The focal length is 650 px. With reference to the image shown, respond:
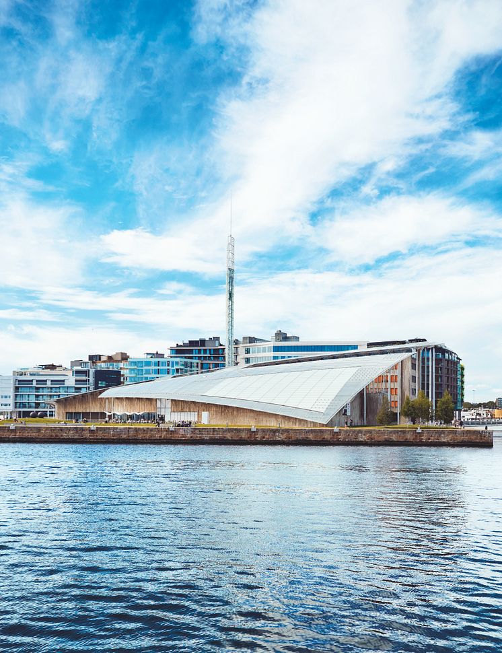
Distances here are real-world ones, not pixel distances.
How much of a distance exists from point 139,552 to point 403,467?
121 ft

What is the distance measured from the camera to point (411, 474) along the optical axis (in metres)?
52.2

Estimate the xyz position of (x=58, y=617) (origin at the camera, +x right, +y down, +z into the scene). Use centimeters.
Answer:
(-561, 846, 1880)

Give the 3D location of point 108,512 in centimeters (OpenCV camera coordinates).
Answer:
(-760, 993, 3450)

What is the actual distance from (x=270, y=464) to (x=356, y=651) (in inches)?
1709

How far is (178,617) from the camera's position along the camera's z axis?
18.7 m

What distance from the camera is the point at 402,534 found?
29312 mm

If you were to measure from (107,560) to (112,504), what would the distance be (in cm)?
1273

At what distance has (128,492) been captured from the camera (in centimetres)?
4188

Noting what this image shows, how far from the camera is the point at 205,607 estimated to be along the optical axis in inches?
768

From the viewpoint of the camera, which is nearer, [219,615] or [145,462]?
[219,615]

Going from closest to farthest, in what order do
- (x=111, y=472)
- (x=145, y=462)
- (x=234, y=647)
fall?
1. (x=234, y=647)
2. (x=111, y=472)
3. (x=145, y=462)

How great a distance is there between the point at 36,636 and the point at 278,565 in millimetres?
9502

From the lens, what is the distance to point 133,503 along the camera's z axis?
3747cm

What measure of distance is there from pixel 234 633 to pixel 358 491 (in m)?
25.3

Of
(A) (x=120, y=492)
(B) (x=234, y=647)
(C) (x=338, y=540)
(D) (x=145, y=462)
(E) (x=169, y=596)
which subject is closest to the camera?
(B) (x=234, y=647)

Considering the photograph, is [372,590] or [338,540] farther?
[338,540]

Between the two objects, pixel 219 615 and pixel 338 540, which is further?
pixel 338 540

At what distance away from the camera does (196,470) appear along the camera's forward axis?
181 ft

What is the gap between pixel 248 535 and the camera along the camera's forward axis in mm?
28750

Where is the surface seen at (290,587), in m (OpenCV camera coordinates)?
(1.31, 8.65, 21.45)

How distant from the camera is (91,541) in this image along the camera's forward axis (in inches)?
1092

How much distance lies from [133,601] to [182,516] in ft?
43.4
